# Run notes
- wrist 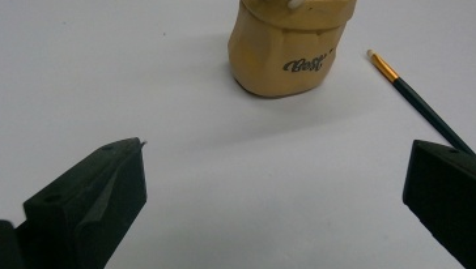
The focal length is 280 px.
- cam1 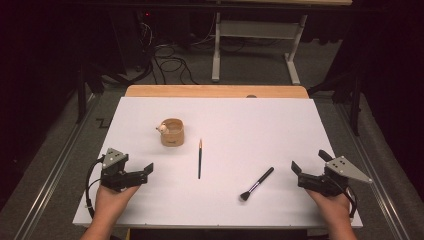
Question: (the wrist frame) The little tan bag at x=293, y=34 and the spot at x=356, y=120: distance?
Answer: Straight line: 8.3 centimeters.

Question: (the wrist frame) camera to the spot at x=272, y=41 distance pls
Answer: Close to 18.1 centimeters.

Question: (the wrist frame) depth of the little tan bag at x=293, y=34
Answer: 17.8 centimeters.

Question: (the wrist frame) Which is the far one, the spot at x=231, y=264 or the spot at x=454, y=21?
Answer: It's the spot at x=454, y=21.

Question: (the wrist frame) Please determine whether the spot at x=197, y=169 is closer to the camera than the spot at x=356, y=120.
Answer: Yes.

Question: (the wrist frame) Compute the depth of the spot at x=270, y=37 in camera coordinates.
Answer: Estimated at 18.0 centimeters.

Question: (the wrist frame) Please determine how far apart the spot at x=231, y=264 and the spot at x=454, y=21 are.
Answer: Around 38.1 centimeters, point to point.

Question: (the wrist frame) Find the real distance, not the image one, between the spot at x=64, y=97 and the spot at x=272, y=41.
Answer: Roughly 14.9 centimeters in a straight line.

